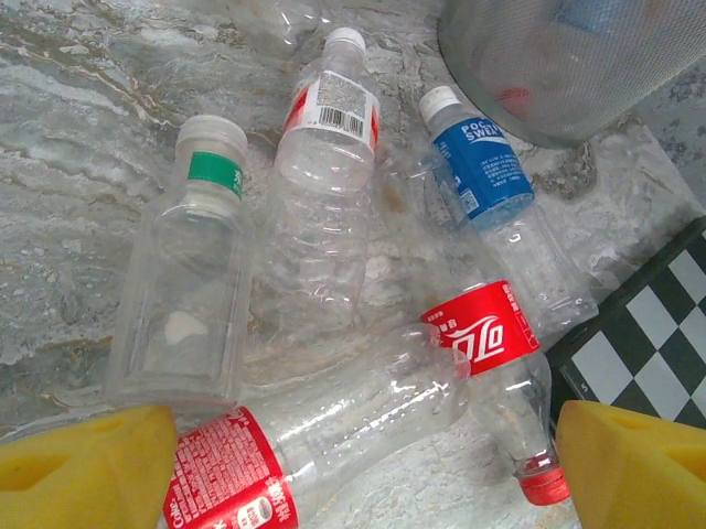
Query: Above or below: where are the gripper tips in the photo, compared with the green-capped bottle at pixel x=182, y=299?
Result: In the photo, the gripper tips are below the green-capped bottle at pixel x=182, y=299.
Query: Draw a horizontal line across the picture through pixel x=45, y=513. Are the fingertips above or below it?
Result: In the picture, the fingertips are above pixel x=45, y=513.
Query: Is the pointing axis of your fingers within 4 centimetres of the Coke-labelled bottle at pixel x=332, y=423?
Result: No.
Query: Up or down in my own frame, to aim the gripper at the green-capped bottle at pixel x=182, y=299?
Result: In the end effector's frame, the vertical direction toward the green-capped bottle at pixel x=182, y=299 is down.
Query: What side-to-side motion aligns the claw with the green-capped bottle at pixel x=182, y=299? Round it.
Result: Left 8 centimetres.
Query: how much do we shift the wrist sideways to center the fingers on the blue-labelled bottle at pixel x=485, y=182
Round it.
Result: Right 8 centimetres.
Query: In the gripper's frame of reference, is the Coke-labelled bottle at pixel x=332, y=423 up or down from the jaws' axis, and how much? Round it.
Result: Move the gripper 8 centimetres down.
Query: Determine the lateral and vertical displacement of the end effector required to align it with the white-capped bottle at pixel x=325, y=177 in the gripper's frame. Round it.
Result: Left 2 centimetres / up 1 centimetre.
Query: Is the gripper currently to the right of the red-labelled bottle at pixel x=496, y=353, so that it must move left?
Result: No.
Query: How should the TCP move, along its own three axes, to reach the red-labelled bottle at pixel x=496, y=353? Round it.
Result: Move the gripper 8 centimetres right, 8 centimetres down and 13 centimetres forward.
